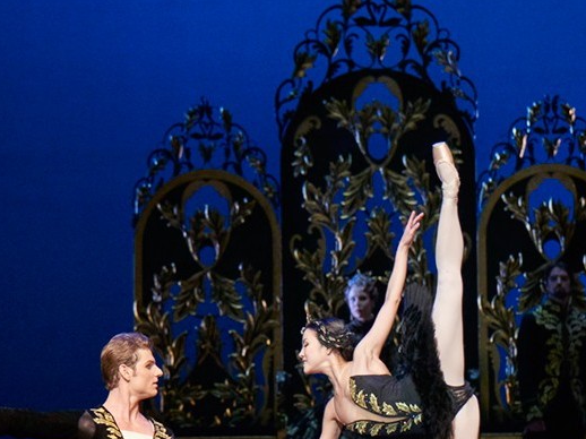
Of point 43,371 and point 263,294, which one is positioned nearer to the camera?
point 263,294

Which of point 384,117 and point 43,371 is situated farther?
point 43,371

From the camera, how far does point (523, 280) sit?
49.1 ft

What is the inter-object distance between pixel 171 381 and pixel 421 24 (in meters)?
2.19

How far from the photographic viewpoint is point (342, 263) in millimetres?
15020

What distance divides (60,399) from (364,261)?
13.1 feet

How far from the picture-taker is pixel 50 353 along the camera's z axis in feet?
61.1

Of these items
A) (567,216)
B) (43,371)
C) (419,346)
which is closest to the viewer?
(419,346)

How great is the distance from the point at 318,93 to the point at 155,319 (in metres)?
1.40

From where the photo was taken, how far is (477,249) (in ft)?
48.8

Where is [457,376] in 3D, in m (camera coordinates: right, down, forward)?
(0.48, 0.46, 8.94)

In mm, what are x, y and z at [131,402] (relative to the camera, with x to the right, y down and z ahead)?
(-453, 513, 8507)

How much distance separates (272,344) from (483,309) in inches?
42.4

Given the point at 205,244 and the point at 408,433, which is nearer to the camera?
the point at 408,433

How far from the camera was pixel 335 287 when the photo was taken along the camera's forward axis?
1496 cm

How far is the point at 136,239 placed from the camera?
15066 mm

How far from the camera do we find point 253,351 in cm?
1504

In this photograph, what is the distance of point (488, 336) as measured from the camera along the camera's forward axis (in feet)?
48.7

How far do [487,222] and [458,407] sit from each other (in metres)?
6.04

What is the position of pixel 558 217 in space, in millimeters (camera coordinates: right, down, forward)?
(1296, -8, 14858)

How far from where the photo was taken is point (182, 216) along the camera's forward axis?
15.0 metres

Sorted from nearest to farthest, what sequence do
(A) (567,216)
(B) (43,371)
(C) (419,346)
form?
(C) (419,346) → (A) (567,216) → (B) (43,371)

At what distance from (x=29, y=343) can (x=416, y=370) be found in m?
9.90
